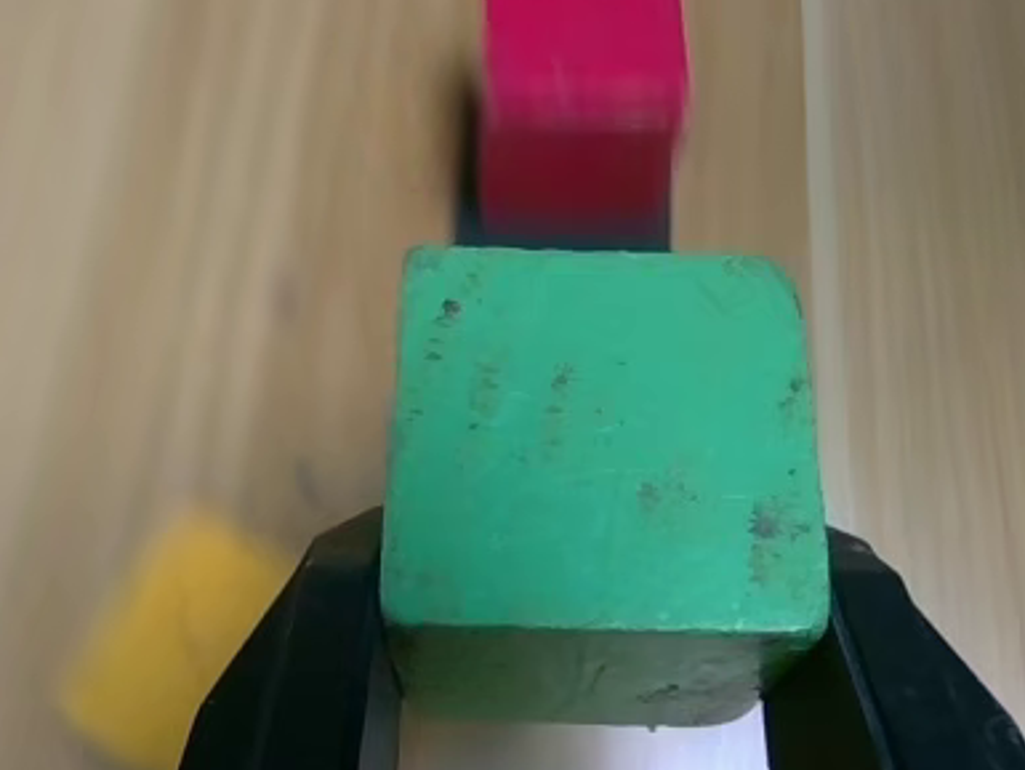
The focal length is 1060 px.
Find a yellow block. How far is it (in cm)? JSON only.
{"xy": [203, 584], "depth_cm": 16.4}
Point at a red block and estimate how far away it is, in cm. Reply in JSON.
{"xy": [589, 78], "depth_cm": 20.2}
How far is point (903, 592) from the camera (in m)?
0.099
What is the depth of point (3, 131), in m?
0.239
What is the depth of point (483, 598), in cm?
9.2
